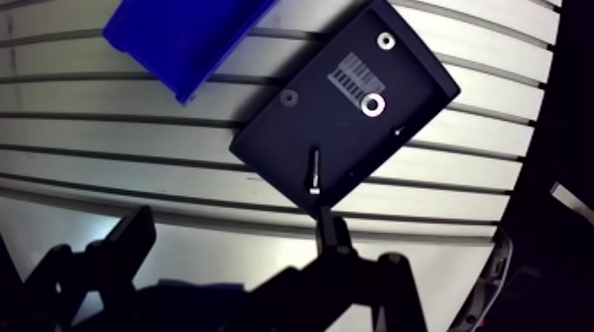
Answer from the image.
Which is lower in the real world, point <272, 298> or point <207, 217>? point <207, 217>
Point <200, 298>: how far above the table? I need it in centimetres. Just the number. 27
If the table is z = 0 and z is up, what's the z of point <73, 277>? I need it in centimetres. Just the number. 25
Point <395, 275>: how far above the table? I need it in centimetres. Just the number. 26
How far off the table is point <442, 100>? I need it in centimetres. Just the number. 2
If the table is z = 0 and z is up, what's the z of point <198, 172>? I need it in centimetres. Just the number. 0
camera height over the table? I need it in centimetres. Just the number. 34
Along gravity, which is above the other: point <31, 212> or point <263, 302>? point <263, 302>
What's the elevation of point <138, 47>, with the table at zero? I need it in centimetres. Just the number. 3
